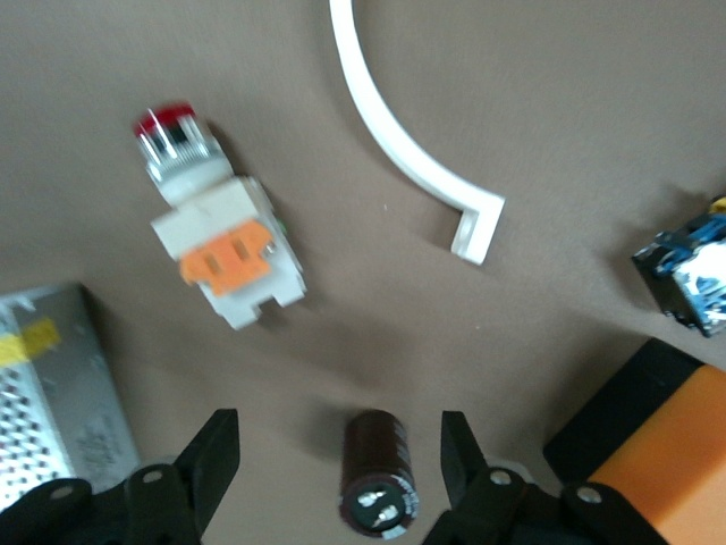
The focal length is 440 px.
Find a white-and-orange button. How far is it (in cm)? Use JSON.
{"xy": [218, 233], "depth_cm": 15.5}
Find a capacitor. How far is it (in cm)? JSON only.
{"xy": [374, 472], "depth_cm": 16.5}
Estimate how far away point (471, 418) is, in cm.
20.4
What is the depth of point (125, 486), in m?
0.11
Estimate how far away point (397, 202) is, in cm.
18.3
